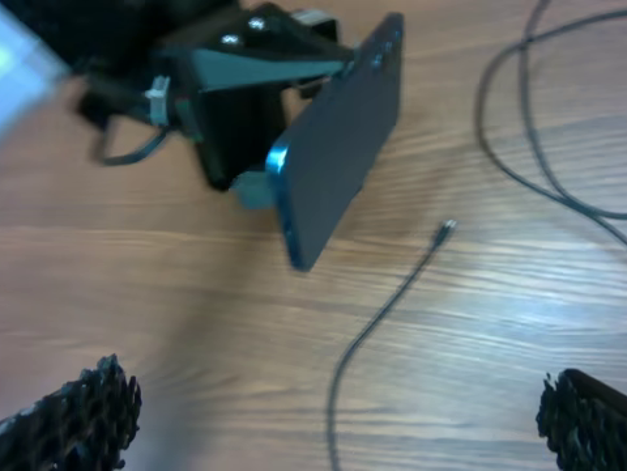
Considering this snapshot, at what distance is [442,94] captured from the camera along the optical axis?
1.460 ft

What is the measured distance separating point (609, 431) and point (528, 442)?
1.041ft

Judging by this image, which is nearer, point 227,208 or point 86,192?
point 227,208

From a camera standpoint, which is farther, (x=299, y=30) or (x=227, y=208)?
(x=227, y=208)

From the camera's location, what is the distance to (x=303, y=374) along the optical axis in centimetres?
44.1

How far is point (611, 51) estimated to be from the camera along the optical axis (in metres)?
0.37

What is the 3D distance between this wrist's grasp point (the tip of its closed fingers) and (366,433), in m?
0.34

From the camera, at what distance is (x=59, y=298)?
0.65 metres

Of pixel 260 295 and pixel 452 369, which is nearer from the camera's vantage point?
pixel 452 369

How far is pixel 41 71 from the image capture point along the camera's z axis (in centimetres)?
23.5

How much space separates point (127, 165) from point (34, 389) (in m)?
0.34

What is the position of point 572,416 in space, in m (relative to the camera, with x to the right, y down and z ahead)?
(0.054, 0.038, 0.084)

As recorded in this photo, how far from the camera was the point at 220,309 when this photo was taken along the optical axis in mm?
511

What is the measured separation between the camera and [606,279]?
332mm

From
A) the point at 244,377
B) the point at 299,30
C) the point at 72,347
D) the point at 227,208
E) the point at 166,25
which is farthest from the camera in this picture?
the point at 72,347

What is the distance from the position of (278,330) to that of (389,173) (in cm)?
20.8

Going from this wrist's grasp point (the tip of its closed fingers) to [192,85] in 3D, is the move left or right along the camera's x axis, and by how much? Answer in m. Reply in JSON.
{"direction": "left", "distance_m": 0.069}

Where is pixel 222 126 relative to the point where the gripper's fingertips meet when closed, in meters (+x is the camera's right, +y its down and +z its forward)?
(-0.060, -0.097, 0.154)

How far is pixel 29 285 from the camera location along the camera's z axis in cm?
69.4

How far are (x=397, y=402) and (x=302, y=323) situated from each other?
0.418ft

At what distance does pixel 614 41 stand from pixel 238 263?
0.46m

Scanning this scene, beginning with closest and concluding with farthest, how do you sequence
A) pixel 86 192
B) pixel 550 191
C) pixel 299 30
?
pixel 299 30 < pixel 550 191 < pixel 86 192

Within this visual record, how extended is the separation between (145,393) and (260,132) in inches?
15.74

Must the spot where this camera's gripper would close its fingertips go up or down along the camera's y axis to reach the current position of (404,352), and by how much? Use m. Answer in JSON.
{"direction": "down", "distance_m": 0.077}

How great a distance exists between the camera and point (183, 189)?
1.940ft

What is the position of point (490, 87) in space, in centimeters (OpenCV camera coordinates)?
(18.3, -15.3, 42.2)

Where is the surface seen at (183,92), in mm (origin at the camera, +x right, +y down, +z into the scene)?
(-67, -75, 227)
